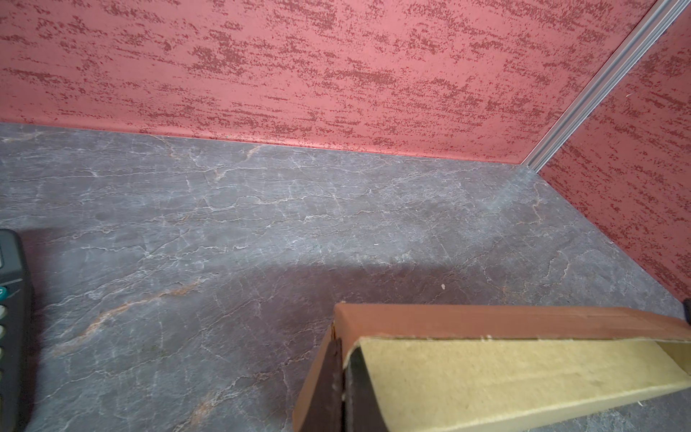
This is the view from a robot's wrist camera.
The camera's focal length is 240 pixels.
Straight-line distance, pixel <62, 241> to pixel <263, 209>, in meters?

0.193m.

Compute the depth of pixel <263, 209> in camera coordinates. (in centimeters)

32.6cm.

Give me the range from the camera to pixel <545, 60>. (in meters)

0.477m.

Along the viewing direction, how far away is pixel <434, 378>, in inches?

3.9in.

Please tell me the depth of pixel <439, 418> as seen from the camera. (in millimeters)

92mm.

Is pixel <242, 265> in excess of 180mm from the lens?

Yes.

